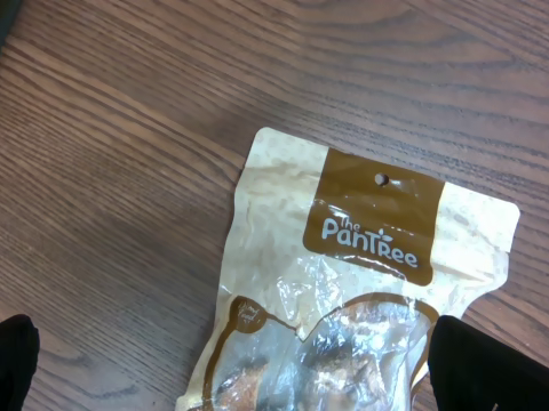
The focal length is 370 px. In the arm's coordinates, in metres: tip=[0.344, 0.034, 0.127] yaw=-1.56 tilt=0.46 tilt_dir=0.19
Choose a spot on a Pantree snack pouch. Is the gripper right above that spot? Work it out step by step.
Pantree snack pouch: pixel (367, 249)
Going straight down, the gripper lands at: (243, 264)
Error right in the picture ≈ 0.067 m
Error up in the picture ≈ 0.012 m
Picture right, in the arm's axes = (cos(yaw), sin(yaw)) = (cos(-1.56), sin(-1.56)) = (0.011, -1.000)
Picture up, in the arm's axes = (-sin(yaw), cos(yaw)) = (1.000, 0.011)
Move = error right × picture right + error up × picture up = 0.067 × (0.011, -1.000) + 0.012 × (1.000, 0.011) = (0.013, -0.067) m
Goal = tip + move = (0.344, 0.034) + (0.013, -0.067) = (0.357, -0.033) m
Distance to move = √(0.013² + (-0.067)²) = 0.068 m
Lined up (within 0.02 m)? 0.068 ≥ 0.02, so no
